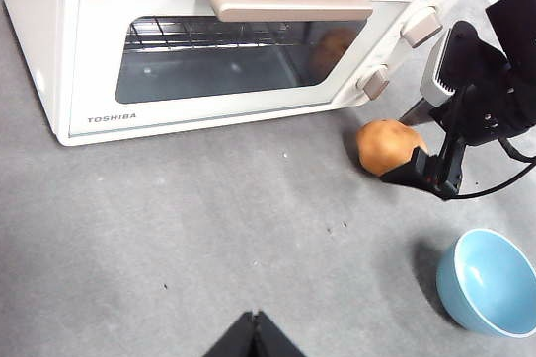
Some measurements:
Question: In a mirror-image copy of the picture, is the cream TOSHIBA oven @ [207, 68] farther left than the orange-brown potato @ [386, 146]?
Answer: no

Question: From the camera's viewpoint, on which side of the orange-brown potato @ [386, 146] is the cream TOSHIBA oven @ [207, 68] not located: left or right?
Answer: right

